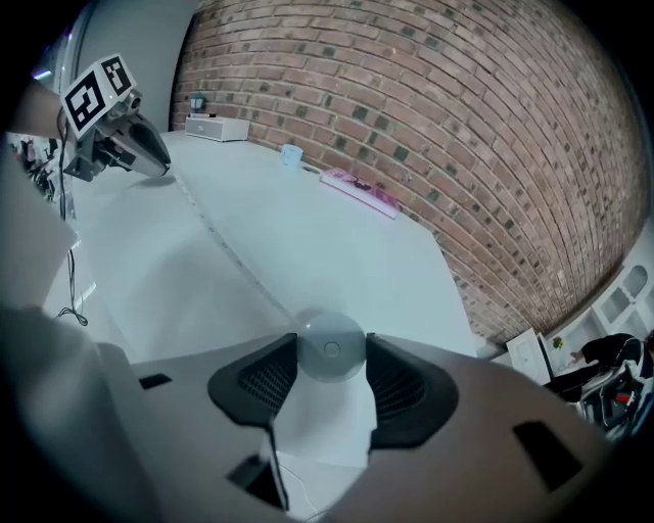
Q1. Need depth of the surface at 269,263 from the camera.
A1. 16.4 centimetres.

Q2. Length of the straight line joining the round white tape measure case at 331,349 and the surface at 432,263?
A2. 33.6 centimetres.

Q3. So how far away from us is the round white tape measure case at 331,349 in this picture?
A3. 10.7 centimetres.

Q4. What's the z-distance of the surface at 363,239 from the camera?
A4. 27.4 centimetres.

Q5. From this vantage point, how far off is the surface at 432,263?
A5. 33.2 centimetres.

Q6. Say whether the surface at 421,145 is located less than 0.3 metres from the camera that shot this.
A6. No.

